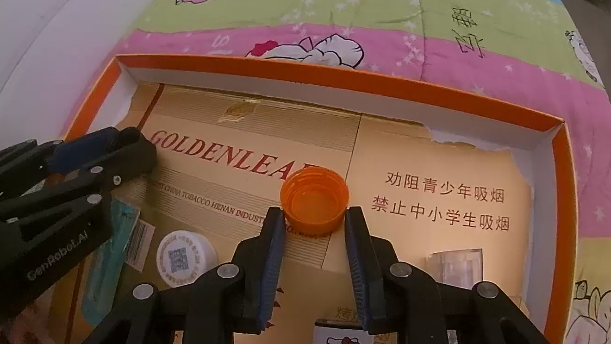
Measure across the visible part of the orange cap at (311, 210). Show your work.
Actual span ≈ 3.2 cm
Edge pixels: (305, 235), (322, 167)
Span in the image = √((322 - 305)² + (235 - 167)²) = 70 px
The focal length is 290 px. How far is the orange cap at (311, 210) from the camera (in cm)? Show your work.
Depth = focal length · actual span / span in the image = 290 · 3.2 / 70 = 13.3 cm
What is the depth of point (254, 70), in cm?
15.2
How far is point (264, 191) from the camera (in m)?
0.142
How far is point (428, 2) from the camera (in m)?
0.208
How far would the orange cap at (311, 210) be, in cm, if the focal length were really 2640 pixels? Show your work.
Depth = focal length · actual span / span in the image = 2640 · 3.2 / 70 = 120.7 cm
